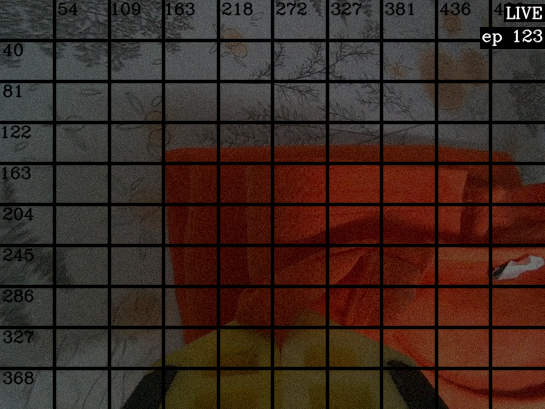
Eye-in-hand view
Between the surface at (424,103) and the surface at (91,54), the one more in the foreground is the surface at (91,54).
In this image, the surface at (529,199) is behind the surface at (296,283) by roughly 74 millimetres.
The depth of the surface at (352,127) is 190 millimetres.
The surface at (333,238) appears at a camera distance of 98 millimetres.
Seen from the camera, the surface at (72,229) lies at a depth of 125 millimetres.
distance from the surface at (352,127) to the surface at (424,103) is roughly 67 millimetres
